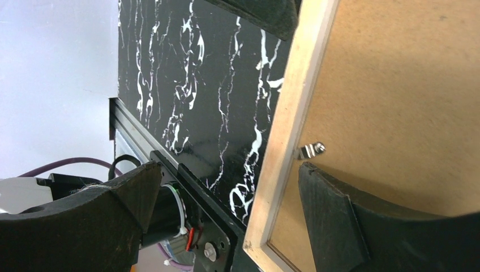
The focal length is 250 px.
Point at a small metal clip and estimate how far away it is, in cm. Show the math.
Position in the image: (312, 149)
Edge pixels: (297, 154), (324, 147)
Size in pixels = sqrt((324 - 297)^2 + (154 - 147)^2) = 28 px
True size: about 1.8 cm
Depth = focal length * true size / size in pixels = 250 * 1.8 / 28 = 16.1 cm
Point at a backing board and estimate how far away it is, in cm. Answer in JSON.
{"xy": [395, 84], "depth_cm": 11.2}
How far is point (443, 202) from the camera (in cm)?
10.3
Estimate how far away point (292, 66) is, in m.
0.14
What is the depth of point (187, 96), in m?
0.27
